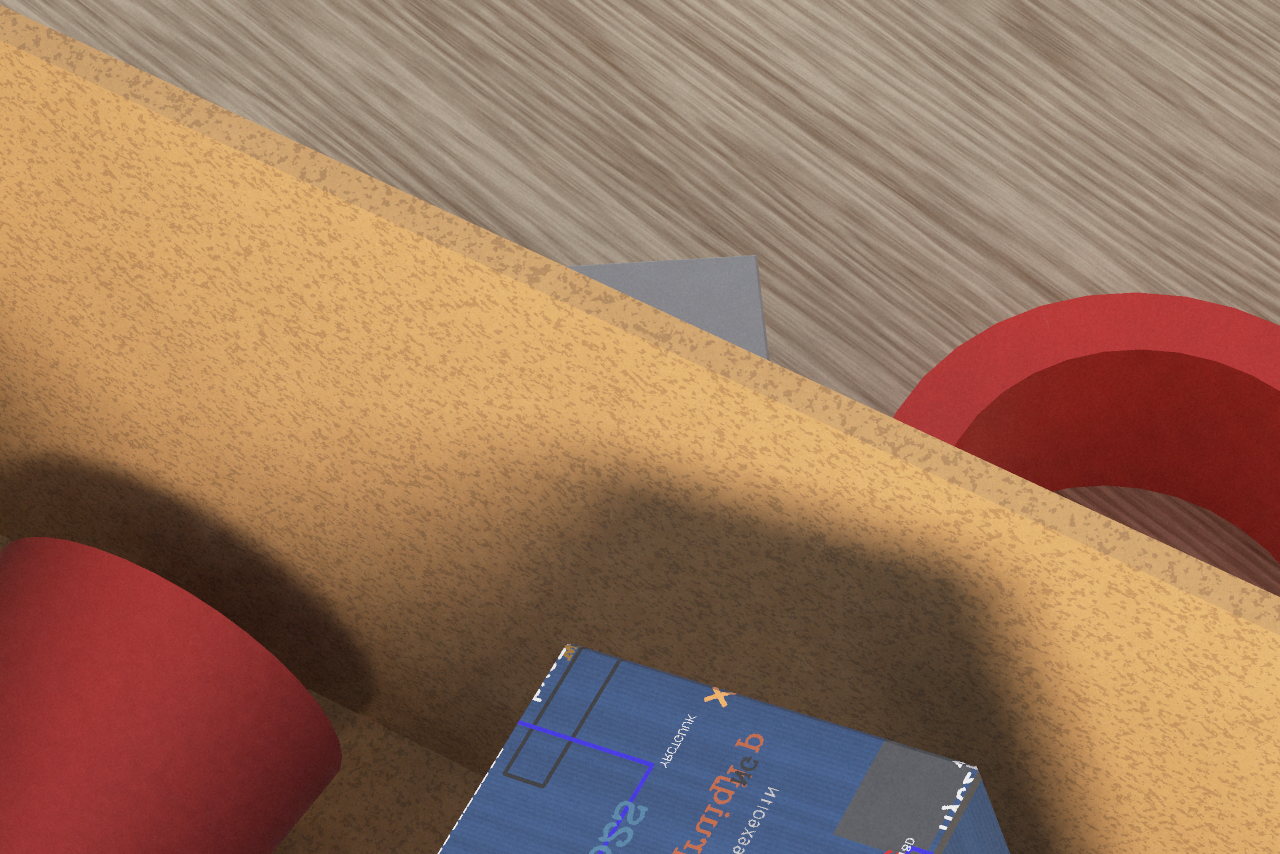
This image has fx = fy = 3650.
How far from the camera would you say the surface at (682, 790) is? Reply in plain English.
The distance between the camera and the surface at (682, 790) comes out to 46.0 centimetres.
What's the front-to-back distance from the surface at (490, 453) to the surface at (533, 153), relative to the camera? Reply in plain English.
The range offset of the surface at (533, 153) beyond the surface at (490, 453) is 17.2 centimetres.
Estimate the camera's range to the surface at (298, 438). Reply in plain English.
Seen from the camera, the surface at (298, 438) lies at a depth of 56.7 centimetres.
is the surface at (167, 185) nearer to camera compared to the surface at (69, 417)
Yes
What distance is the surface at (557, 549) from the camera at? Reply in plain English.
Relative to the camera, the surface at (557, 549) sits at a depth of 55.2 centimetres.
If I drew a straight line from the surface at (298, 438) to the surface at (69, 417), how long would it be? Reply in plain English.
Between the surface at (298, 438) and the surface at (69, 417), the distance is 5.6 centimetres.
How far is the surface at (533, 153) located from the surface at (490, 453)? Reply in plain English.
The distance of the surface at (533, 153) from the surface at (490, 453) is about 18.1 centimetres.
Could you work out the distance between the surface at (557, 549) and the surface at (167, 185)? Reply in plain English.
The distance of the surface at (557, 549) from the surface at (167, 185) is about 8.3 centimetres.
